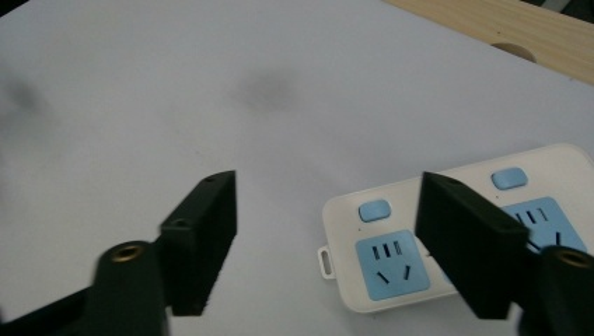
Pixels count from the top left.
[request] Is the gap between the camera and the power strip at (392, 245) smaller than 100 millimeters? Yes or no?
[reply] no
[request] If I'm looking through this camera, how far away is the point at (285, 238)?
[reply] 218 millimeters
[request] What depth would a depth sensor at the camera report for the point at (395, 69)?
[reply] 271 millimeters
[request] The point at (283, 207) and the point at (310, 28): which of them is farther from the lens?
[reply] the point at (310, 28)
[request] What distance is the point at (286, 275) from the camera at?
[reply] 207 millimeters
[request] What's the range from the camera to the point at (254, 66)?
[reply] 302 millimeters
